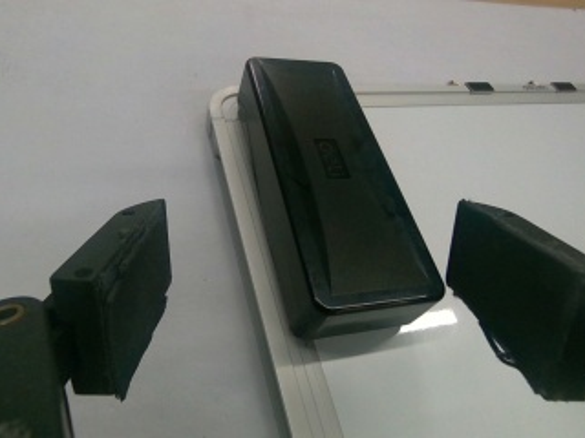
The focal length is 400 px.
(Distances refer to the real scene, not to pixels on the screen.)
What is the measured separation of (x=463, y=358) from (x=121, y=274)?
0.14 meters

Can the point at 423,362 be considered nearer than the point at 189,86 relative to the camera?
Yes

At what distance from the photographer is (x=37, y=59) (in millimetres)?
205

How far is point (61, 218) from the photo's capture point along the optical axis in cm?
15.7

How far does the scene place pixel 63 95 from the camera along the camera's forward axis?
7.68 inches

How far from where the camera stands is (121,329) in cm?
6.9

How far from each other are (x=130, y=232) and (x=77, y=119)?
0.14 metres

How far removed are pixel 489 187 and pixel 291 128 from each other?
122 millimetres

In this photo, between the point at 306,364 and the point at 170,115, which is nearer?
the point at 306,364

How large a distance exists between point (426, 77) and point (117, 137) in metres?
0.21

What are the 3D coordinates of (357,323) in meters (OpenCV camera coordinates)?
(0.022, 0.036, 0.136)

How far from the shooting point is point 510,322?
8.3cm

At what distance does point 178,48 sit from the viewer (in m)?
0.24

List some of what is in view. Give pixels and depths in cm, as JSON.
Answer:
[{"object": "black eraser", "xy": [333, 192], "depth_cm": 14.8}]

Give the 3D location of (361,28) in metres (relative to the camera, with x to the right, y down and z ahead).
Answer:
(0.051, -0.144, 0.301)

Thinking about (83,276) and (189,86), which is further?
(189,86)

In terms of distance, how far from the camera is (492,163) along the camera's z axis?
231 mm

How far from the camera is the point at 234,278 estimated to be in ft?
0.53
